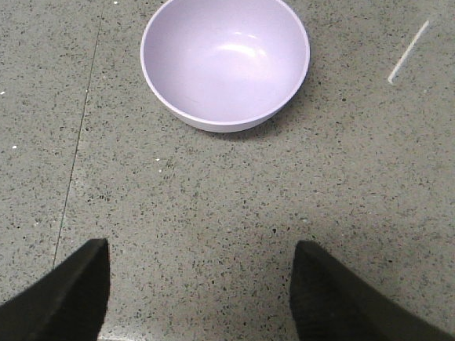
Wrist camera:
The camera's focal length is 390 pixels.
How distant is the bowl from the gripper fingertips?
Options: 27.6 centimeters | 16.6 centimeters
27.6 centimeters
